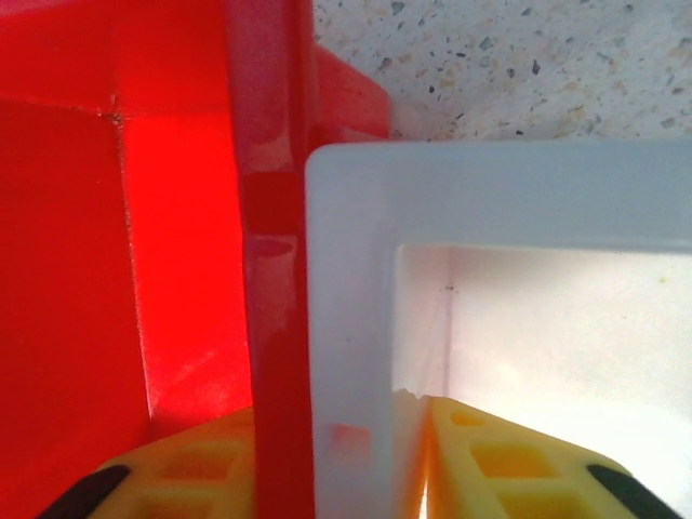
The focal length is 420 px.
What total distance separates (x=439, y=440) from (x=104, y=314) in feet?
0.41

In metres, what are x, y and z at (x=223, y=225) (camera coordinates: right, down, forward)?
(-0.041, -0.013, 0.138)

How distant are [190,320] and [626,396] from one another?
0.451ft

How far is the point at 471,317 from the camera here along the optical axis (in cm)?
12.2

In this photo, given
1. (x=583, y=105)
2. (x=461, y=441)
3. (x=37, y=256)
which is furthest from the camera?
(x=37, y=256)

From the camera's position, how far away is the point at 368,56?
0.394 feet

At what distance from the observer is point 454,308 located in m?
0.12

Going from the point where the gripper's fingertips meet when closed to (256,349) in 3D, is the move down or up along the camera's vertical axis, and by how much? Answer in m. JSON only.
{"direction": "up", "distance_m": 0.024}

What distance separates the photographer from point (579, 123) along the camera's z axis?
0.11 meters

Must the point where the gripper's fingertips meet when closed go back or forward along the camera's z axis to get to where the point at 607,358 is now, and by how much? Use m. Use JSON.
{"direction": "forward", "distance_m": 0.020}

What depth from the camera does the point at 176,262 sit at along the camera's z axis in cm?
14.7

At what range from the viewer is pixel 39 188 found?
0.418 ft

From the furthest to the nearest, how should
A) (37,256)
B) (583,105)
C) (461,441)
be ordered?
(37,256) > (583,105) > (461,441)

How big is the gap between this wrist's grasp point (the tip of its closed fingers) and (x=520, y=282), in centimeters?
5.9

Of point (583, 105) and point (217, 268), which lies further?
point (217, 268)

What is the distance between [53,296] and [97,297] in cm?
1.4

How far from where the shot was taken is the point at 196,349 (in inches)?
5.99

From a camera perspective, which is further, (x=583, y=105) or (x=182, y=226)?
(x=182, y=226)

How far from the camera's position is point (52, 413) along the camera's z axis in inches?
5.28

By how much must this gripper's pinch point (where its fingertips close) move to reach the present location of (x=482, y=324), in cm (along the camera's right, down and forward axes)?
(3.7, -1.7, 2.8)

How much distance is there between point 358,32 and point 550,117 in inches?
2.28

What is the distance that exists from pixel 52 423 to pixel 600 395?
16.6cm

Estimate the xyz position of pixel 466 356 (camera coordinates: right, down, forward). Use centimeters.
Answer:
(3.5, 2.7, 12.4)

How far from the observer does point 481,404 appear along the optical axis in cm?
12.5

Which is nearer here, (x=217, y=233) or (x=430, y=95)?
(x=430, y=95)

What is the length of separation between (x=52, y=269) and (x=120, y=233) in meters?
0.03

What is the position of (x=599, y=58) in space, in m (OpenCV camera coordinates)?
(0.061, -0.050, 0.102)
